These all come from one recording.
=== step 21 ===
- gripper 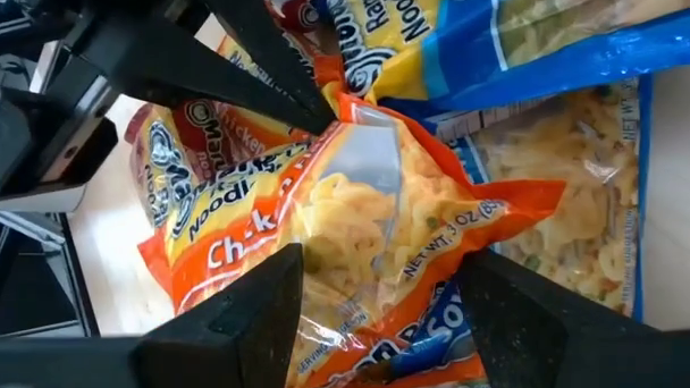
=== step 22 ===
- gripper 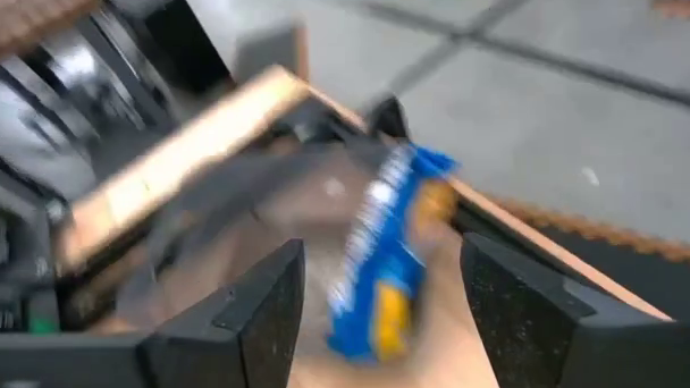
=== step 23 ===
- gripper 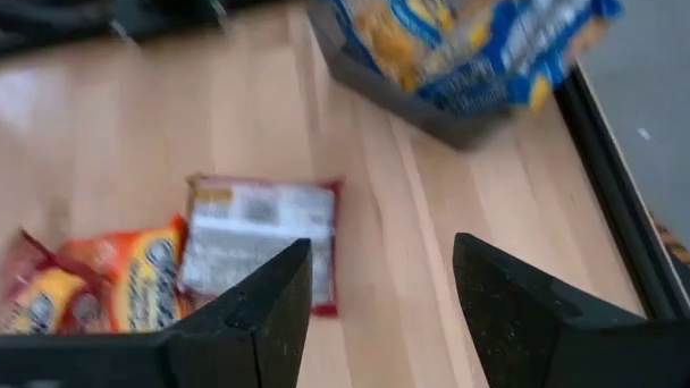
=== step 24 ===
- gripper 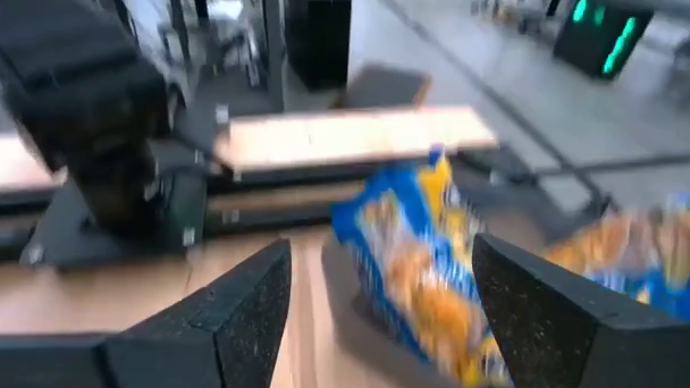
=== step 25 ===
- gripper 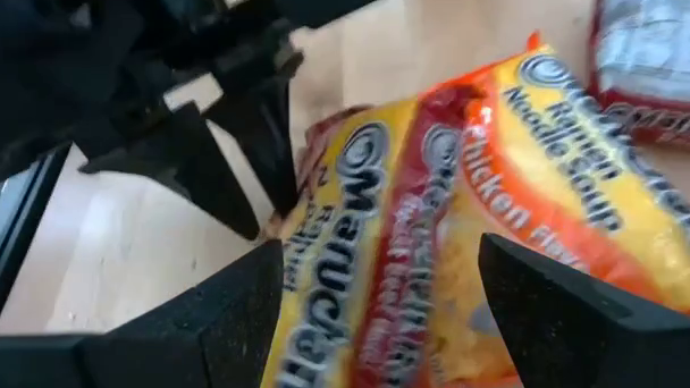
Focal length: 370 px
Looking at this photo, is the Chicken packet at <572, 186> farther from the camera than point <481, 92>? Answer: no
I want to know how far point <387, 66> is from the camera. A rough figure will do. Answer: 238 mm
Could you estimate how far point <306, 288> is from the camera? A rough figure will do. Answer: 118 mm
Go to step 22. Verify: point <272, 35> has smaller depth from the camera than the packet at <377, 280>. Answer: no
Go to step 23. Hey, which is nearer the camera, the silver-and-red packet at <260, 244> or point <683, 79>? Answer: the silver-and-red packet at <260, 244>
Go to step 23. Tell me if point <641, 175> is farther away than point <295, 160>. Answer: yes
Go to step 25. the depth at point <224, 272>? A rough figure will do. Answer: 82 mm
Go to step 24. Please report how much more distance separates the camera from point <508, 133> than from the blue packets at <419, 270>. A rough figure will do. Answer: 1799 mm
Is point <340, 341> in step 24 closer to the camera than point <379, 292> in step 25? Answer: no
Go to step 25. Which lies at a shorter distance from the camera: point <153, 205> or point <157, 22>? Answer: point <157, 22>
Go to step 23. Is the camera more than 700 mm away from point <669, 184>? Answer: yes
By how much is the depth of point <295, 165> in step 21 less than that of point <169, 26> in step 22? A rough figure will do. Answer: 1829 mm
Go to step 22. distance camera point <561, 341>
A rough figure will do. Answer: 63 mm
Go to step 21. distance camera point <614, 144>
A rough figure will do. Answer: 116 mm
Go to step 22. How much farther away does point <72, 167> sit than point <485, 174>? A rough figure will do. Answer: 399 mm
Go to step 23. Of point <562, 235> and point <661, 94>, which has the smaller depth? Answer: point <562, 235>
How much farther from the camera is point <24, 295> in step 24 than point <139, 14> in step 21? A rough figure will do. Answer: 146 mm
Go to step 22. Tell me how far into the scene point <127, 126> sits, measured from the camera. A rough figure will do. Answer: 1748 mm
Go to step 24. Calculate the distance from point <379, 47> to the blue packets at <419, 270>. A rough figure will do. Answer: 2898 mm
